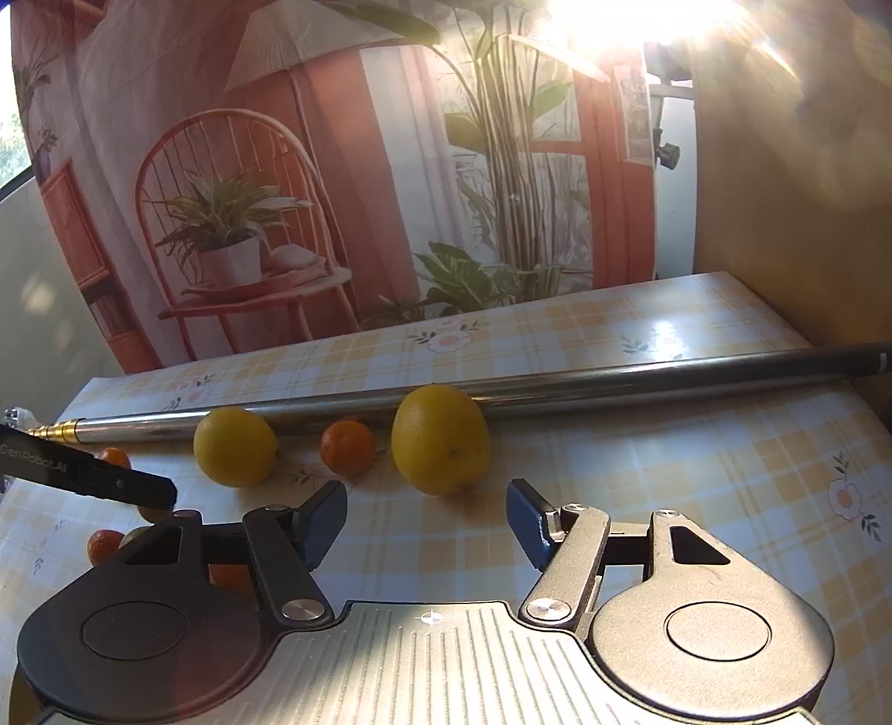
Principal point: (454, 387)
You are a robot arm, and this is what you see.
**Identify the mandarin and give its position relative to the camera as x, y, z in inches, using the axes x right, y down, z forward.**
(-1.9, 1.4, 9.8)

**Give three numbers, x, y, z, in inches: the position of the grapefruit relative to the camera, with axes x right, y down, z forward.**
(0.2, 1.0, 8.0)

